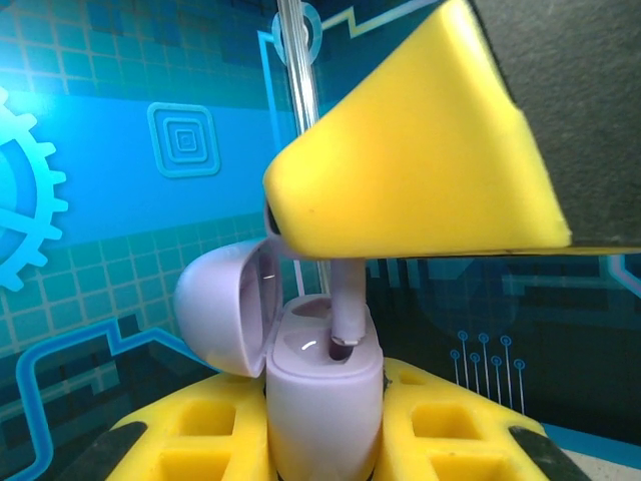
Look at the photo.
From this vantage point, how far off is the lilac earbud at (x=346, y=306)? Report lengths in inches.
2.7 inches
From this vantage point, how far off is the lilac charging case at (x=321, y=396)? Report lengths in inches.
2.2 inches
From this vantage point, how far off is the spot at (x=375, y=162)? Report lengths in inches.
2.1 inches
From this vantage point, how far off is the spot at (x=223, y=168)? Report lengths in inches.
26.6 inches
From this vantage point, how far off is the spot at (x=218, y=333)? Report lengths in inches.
2.3 inches
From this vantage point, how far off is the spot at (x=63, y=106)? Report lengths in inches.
19.5 inches
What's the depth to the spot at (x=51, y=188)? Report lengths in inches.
19.0 inches
